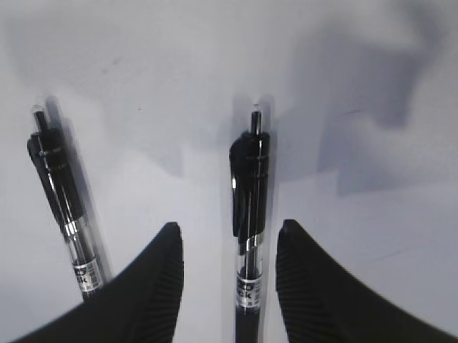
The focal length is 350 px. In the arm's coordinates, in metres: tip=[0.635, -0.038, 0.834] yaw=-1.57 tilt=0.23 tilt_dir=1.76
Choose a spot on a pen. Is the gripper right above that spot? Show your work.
Pen: pixel (248, 153)
Spot straight below the gripper: (239, 193)
Gap right in the image ~ 0.003 m
Gap up in the image ~ 0.018 m
Image right, in the arm's axes = (cos(yaw), sin(yaw)) = (cos(-1.57), sin(-1.57)) = (0.001, -1.000)
Image up, in the arm's axes = (-sin(yaw), cos(yaw)) = (1.000, 0.001)
Move = gap right * image right + gap up * image up = 0.003 * (0.001, -1.000) + 0.018 * (1.000, 0.001) = (0.018, -0.003) m
New position = tip + move = (0.635, -0.038) + (0.018, -0.003) = (0.653, -0.041) m
Length of the move = sqrt(0.018**2 + (-0.003)**2) = 0.018 m
Lined up (within 0.02 m)? 0.018 < 0.02, so yes
